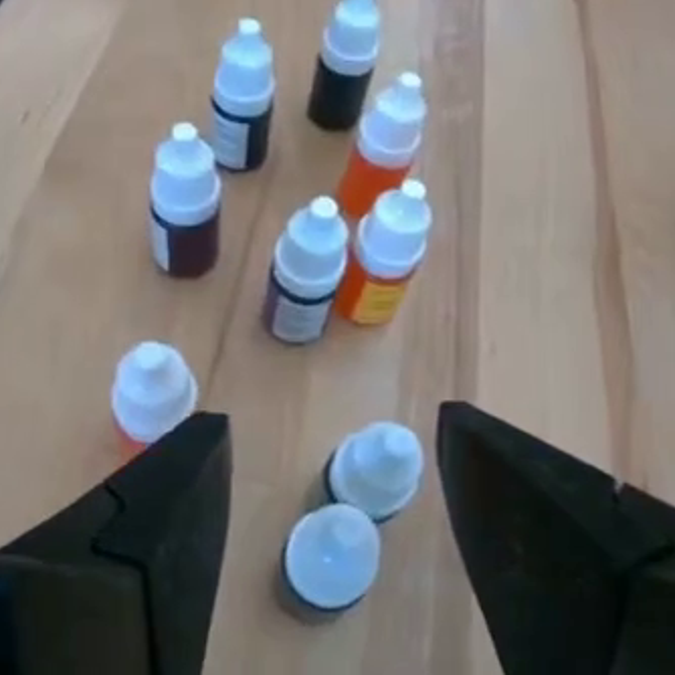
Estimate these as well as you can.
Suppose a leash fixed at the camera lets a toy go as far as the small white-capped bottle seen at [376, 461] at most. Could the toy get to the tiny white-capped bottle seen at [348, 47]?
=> no
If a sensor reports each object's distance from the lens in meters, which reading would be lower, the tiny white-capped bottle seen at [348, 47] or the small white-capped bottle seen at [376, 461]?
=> the small white-capped bottle
